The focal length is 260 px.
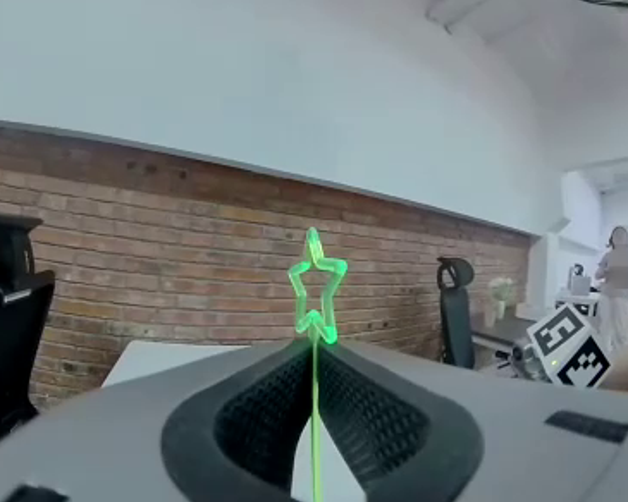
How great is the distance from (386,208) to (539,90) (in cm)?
288.0

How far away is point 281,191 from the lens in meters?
1.060

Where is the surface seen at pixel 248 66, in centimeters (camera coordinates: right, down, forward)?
(-25.1, -69.5, 81.2)

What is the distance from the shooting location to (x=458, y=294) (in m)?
1.166

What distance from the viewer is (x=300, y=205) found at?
43.45 inches

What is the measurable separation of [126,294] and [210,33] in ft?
3.369

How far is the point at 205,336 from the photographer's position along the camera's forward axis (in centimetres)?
95.8

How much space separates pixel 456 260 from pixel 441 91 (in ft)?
3.398

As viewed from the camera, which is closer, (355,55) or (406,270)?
(355,55)

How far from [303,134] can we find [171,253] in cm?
67.5

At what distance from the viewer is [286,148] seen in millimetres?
911

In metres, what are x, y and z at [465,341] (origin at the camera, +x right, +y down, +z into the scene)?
(0.707, 0.444, 1.128)

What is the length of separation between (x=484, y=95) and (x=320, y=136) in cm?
160.2

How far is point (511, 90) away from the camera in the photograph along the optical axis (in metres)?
1.849

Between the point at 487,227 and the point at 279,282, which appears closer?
the point at 279,282

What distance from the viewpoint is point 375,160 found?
110.3cm

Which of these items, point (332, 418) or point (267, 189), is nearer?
point (332, 418)

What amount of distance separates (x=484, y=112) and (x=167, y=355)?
2358mm

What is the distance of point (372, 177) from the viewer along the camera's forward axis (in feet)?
3.601

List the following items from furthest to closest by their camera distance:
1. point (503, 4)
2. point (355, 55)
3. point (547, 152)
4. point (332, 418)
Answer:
point (547, 152) → point (503, 4) → point (355, 55) → point (332, 418)

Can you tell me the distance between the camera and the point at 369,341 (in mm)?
1320

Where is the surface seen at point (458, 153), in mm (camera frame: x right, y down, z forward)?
(891, -570, 1394)

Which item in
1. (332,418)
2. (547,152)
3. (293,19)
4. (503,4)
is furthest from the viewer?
(547,152)
